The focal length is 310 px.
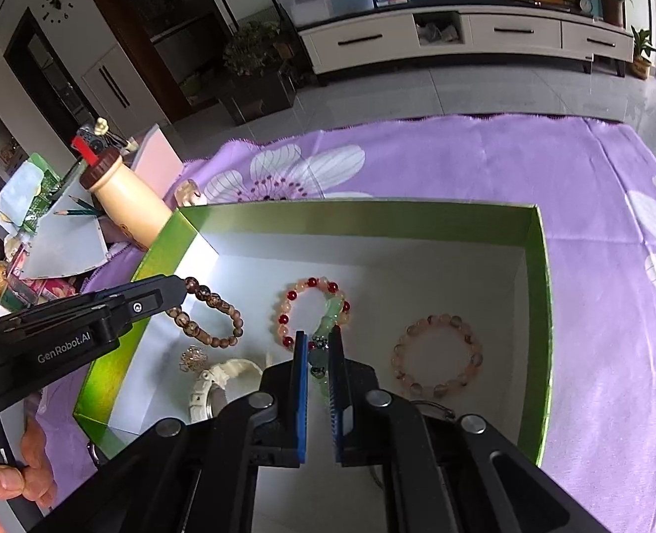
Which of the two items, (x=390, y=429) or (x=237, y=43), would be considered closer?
(x=390, y=429)

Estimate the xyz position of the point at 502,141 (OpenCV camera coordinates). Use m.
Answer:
(0.191, -0.134, 0.274)

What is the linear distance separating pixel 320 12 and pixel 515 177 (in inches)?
60.79

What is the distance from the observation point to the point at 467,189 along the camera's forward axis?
0.253 metres

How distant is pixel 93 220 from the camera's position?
13.77 inches

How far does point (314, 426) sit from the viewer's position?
0.586 ft

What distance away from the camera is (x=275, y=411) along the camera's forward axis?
0.245ft

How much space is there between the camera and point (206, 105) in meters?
2.130

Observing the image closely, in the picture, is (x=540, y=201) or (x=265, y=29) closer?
(x=540, y=201)

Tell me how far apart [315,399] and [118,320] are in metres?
0.132

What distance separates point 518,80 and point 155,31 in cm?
330.8

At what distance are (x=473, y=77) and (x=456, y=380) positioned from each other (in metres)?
1.594

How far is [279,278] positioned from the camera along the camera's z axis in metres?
0.257

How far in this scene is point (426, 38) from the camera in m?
1.220

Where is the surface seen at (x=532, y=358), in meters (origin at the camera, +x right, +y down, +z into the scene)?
(0.099, 0.044, 0.119)

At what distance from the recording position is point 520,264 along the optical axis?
0.168 meters

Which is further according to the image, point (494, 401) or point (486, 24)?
point (486, 24)
